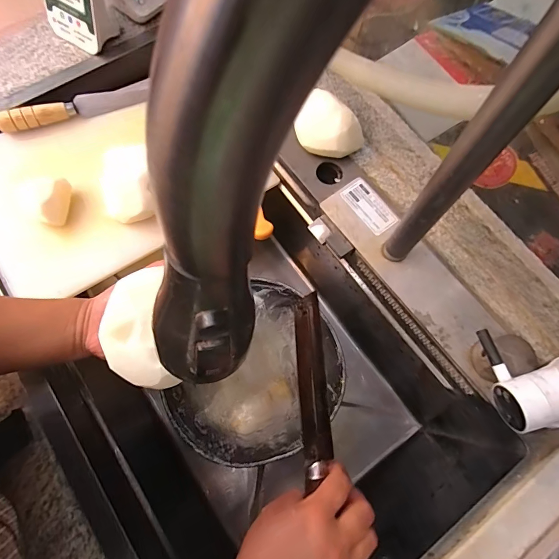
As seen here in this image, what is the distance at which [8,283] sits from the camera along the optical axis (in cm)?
40.6

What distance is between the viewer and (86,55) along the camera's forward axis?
19.68 inches

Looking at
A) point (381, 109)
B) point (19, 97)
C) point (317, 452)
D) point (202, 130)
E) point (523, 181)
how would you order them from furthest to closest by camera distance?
1. point (523, 181)
2. point (19, 97)
3. point (381, 109)
4. point (317, 452)
5. point (202, 130)

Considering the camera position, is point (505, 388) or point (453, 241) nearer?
point (505, 388)

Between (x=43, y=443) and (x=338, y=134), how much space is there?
1.524ft

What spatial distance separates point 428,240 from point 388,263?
63 mm

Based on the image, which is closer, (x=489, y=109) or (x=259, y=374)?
(x=489, y=109)

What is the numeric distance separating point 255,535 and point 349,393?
0.33 m

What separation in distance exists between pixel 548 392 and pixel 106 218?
504 mm

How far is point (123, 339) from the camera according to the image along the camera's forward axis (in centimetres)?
31.8

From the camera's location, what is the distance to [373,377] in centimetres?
58.5

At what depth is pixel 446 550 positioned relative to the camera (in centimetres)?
32.5

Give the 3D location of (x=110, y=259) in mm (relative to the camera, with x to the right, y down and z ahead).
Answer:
(-211, -24, 435)

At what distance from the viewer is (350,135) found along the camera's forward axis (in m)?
0.42

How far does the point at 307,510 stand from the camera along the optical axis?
0.28 meters

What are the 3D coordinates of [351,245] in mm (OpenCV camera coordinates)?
(87, -42, 419)

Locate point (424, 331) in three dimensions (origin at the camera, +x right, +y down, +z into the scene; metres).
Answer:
(0.164, 0.059, 0.394)

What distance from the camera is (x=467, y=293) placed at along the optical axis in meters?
0.40

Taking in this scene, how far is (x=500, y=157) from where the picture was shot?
2.477ft

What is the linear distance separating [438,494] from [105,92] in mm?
684

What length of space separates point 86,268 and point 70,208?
8.6cm

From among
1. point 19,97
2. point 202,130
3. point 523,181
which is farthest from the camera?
point 523,181

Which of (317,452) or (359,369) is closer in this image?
(317,452)
